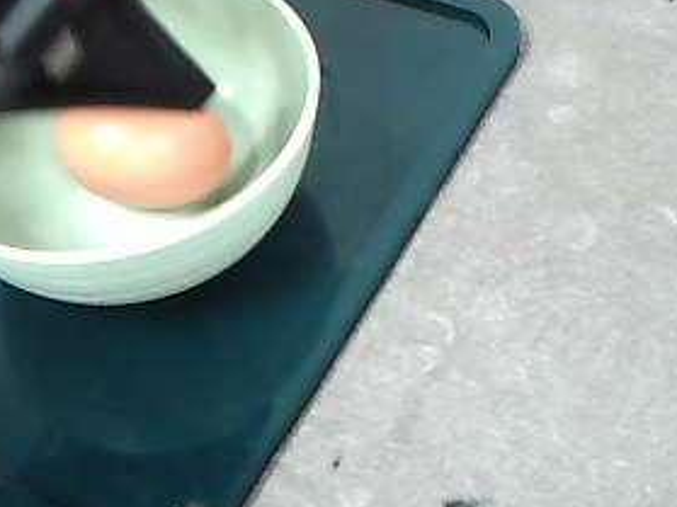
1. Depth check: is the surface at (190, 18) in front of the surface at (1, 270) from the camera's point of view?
no
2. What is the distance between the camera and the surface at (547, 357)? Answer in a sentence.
The depth is 0.348 metres.
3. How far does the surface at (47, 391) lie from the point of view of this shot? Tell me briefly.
0.348 metres.
